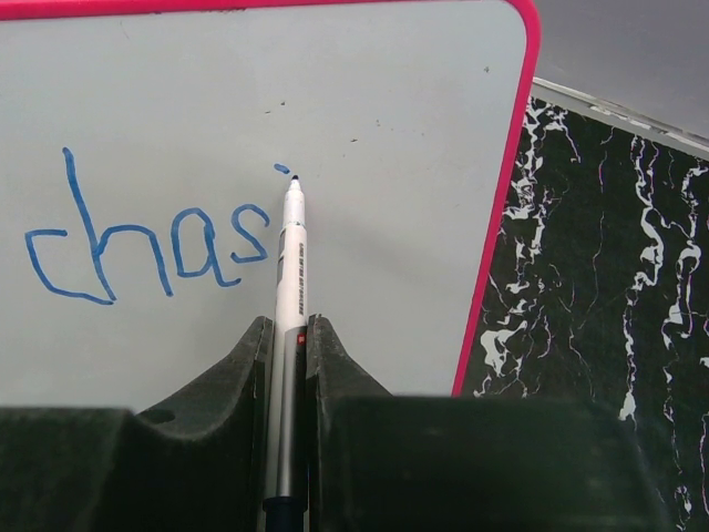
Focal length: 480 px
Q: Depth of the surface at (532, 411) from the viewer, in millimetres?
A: 35
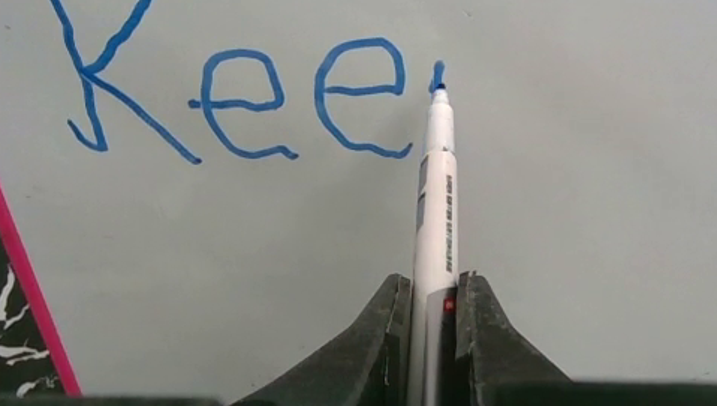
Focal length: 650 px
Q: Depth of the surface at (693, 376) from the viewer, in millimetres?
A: 307
